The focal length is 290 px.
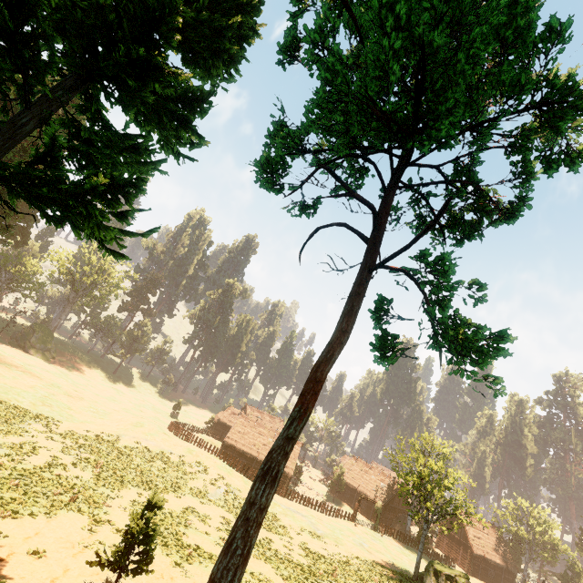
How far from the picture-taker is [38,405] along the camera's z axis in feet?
100

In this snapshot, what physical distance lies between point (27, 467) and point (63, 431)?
416 inches

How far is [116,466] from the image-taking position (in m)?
24.2

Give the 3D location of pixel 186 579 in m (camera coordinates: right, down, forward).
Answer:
(-5.13, 14.05, 14.20)

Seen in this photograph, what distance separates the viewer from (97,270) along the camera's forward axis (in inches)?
2544

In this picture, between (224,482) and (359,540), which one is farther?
(359,540)

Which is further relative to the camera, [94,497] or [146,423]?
[146,423]

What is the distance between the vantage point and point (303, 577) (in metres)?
18.5

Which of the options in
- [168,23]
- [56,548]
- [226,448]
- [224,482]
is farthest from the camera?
[226,448]

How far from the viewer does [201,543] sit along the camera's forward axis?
60.3 ft

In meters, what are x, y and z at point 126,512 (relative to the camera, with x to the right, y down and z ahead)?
(-10.36, 13.84, 18.27)

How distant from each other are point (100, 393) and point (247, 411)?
102ft

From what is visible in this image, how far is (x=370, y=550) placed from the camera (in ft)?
105

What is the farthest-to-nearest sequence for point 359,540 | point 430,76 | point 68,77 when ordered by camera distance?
point 359,540 > point 68,77 > point 430,76

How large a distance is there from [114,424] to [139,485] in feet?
49.1

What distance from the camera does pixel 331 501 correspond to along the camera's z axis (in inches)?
2188

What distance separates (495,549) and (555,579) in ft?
135

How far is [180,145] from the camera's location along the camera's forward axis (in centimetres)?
1415

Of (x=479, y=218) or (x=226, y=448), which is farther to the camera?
(x=226, y=448)

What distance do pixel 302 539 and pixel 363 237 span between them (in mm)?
31035

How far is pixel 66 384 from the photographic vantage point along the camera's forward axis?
143 feet

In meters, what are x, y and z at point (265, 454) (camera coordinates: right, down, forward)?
(-4.28, 26.83, 48.09)

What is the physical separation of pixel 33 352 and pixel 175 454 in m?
39.5
